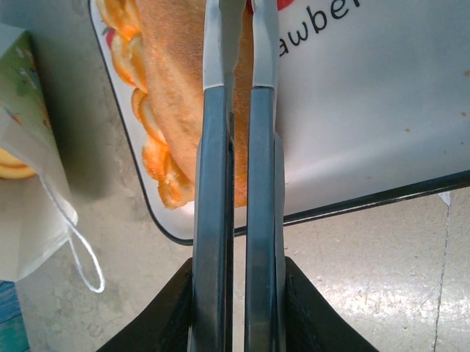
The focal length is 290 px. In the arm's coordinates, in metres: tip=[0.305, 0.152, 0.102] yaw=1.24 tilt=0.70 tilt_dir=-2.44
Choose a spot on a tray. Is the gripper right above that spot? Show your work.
Tray: pixel (372, 126)
Spot straight below the gripper: (324, 215)
Error right in the image: about 0.019 m
Error up in the image: about 0.049 m
Image right, in the arm's axes = (cos(yaw), sin(yaw)) = (cos(1.24), sin(1.24)) = (0.325, 0.946)
Image up, in the arm's axes = (-sin(yaw), cos(yaw)) = (-0.946, 0.325)
Move = error right * image right + error up * image up = 0.019 * (0.325, 0.946) + 0.049 * (-0.946, 0.325) = (-0.040, 0.034) m
Goal = tip + move = (0.305, 0.152) + (-0.040, 0.034) = (0.265, 0.186) m
Distance to move = sqrt((-0.040)^2 + 0.034^2) = 0.052 m
Lined up (within 0.02 m)? 0.052 >= 0.02, so no
